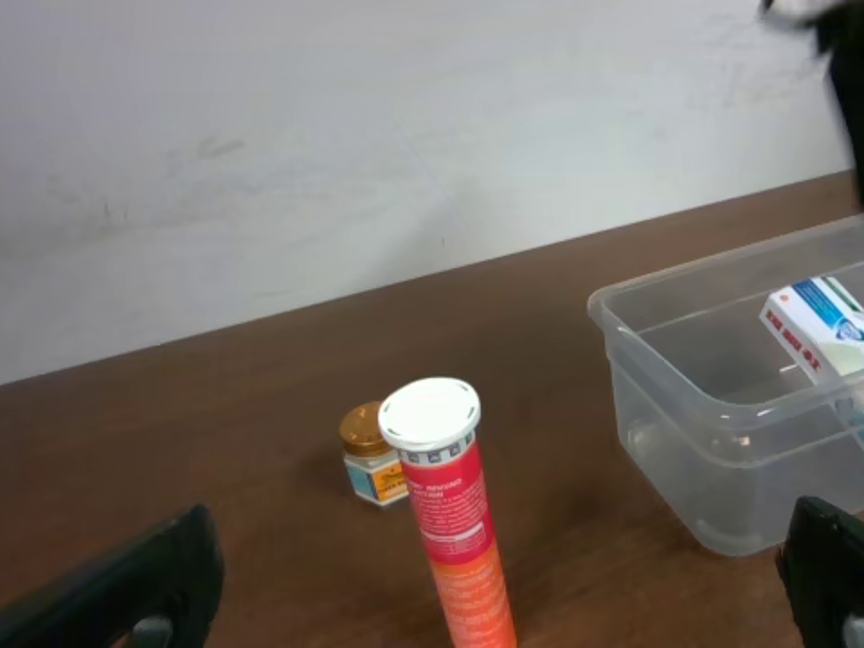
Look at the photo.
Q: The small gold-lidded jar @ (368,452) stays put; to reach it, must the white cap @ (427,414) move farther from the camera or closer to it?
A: Farther.
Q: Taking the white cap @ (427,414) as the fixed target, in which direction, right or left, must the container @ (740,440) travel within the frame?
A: Left.
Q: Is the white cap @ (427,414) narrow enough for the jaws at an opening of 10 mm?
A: No.
